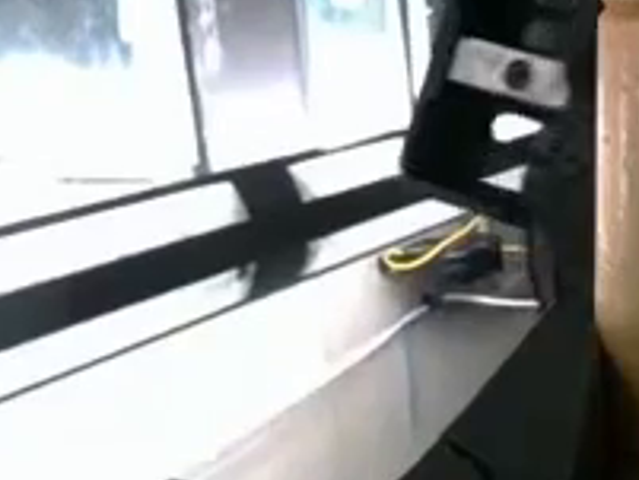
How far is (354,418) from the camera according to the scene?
2.783 m

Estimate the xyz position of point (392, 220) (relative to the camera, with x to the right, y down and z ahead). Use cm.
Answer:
(14.1, -3.6, 195.0)

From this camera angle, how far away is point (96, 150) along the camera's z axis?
2.037 metres

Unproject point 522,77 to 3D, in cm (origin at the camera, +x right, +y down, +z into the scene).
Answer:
(3.9, -3.1, 19.6)

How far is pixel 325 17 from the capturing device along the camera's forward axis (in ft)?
8.026

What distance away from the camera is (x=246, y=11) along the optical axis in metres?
2.275

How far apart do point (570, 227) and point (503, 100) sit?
1.15 inches

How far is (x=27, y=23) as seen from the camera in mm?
1926

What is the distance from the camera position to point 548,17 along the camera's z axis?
0.657 ft

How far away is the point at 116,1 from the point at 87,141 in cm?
26.9

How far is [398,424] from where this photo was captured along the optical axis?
2.945 m

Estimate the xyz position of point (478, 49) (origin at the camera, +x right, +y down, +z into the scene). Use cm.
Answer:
(3.0, -3.7, 19.7)

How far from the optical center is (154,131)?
212.5 centimetres

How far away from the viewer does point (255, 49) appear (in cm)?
229.5
